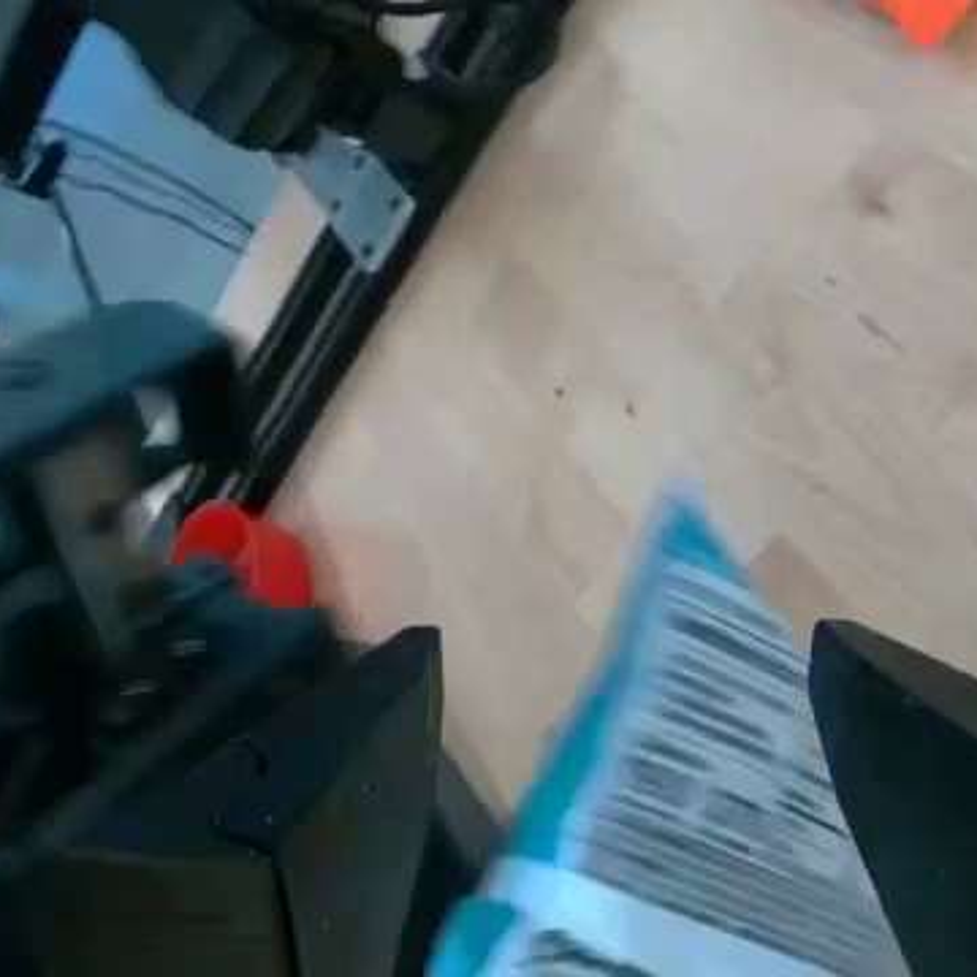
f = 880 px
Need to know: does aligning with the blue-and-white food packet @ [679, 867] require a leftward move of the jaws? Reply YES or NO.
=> NO
